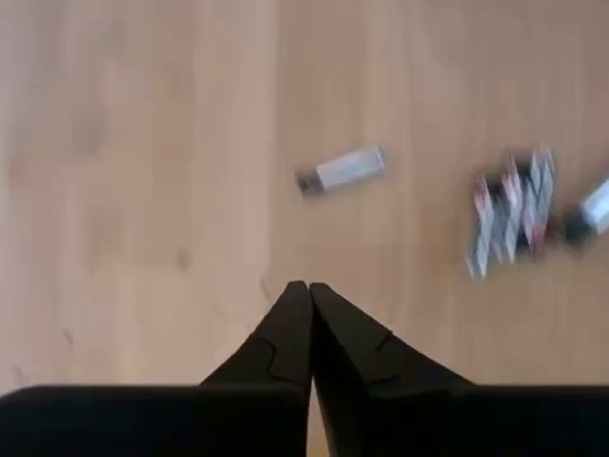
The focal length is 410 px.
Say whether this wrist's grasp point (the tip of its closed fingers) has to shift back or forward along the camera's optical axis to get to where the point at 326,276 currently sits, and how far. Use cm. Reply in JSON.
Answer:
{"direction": "forward", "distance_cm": 9.9}

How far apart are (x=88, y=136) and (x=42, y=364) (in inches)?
5.92

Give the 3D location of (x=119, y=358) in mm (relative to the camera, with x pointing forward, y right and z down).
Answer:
(239, -112, 78)

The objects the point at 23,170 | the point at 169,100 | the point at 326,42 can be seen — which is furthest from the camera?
the point at 23,170

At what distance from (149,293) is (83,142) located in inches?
3.93

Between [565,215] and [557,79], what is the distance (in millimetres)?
58

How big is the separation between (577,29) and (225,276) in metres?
0.196

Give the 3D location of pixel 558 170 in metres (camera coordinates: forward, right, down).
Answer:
(0.183, 0.109, -0.025)

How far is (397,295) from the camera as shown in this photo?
0.201 meters

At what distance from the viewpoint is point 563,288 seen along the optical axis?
0.605 feet

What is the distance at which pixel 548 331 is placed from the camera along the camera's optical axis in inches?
7.35

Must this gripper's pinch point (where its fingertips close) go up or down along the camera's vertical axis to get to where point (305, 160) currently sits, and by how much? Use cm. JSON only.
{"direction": "up", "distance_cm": 5.4}

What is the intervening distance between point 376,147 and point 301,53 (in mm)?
61

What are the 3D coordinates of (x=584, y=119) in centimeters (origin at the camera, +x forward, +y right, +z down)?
(18.0, 11.7, -4.6)

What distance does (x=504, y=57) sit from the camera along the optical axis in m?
0.186

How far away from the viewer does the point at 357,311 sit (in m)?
0.087

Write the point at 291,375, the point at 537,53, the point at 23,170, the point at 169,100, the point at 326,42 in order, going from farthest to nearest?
1. the point at 23,170
2. the point at 169,100
3. the point at 326,42
4. the point at 537,53
5. the point at 291,375

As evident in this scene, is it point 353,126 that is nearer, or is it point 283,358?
point 283,358

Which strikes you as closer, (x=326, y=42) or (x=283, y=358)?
(x=283, y=358)

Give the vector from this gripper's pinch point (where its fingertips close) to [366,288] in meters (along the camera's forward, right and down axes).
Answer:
(0.094, 0.027, 0.009)

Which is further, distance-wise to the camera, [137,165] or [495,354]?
[137,165]

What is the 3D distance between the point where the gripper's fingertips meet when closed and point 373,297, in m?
0.099

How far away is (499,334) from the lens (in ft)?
0.627

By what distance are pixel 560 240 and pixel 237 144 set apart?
0.514 feet

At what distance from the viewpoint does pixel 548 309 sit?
186 millimetres

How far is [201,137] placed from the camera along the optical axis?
221 millimetres

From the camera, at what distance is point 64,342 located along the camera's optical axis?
0.249 meters
